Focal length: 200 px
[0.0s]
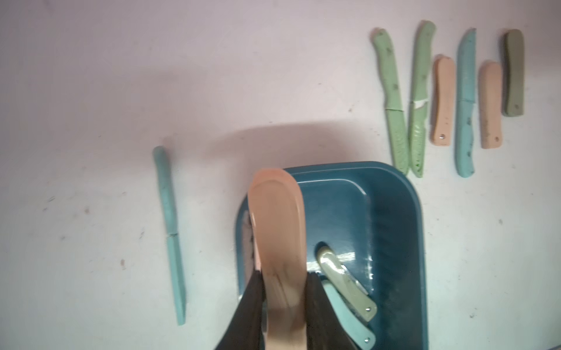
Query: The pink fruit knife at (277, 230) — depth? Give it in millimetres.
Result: 83
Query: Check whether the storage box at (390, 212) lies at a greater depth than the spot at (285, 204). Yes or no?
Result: Yes.
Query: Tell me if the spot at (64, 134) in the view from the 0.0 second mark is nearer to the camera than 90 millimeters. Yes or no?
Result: No.
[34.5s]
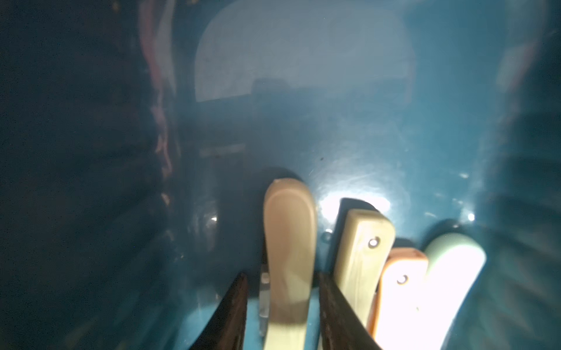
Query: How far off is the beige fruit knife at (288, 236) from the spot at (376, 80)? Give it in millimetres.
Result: 66
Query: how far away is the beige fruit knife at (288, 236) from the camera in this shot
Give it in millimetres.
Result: 79
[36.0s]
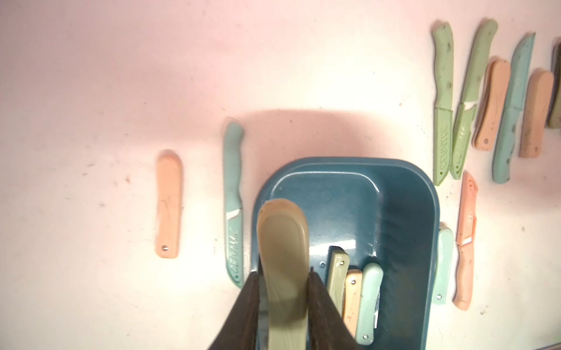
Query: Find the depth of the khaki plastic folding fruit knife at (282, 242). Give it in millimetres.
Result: 88
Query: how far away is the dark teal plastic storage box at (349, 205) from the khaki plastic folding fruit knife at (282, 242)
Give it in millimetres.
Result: 156
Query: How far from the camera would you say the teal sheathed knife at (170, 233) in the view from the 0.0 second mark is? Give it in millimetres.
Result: 210
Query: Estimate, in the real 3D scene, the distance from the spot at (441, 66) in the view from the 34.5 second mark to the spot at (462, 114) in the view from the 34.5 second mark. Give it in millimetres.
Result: 21
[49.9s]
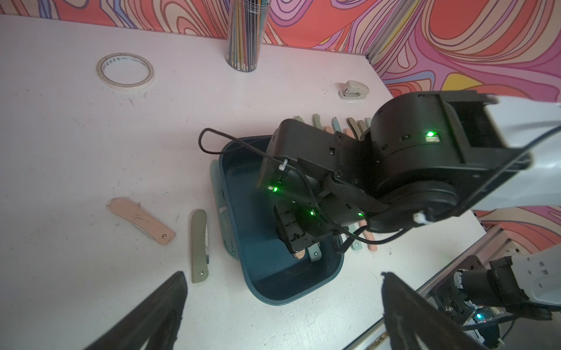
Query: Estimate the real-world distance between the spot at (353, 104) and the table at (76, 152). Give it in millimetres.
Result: 642
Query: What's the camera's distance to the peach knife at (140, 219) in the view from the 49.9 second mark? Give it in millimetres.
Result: 284
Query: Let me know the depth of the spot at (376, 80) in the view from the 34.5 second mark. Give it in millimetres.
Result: 73
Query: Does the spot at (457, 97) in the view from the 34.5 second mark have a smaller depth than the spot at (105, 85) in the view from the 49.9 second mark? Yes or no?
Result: Yes.
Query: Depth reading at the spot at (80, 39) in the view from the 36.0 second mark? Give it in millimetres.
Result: 177
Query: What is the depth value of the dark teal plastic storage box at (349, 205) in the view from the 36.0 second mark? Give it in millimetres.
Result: 223
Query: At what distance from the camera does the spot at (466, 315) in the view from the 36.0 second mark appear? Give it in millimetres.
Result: 266
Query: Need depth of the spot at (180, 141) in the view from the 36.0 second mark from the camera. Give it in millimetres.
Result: 197
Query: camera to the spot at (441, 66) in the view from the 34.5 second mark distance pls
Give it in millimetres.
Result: 73
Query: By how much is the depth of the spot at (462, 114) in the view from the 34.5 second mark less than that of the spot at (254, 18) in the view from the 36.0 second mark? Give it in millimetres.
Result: 115
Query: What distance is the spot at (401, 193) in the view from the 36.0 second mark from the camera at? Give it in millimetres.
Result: 210
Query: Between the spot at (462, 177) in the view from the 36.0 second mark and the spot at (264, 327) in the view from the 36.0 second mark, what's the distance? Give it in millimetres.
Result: 281
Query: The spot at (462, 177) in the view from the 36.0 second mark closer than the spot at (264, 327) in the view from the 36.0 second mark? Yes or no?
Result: No.
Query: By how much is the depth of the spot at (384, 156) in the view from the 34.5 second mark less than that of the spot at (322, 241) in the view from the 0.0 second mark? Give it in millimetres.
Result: 142
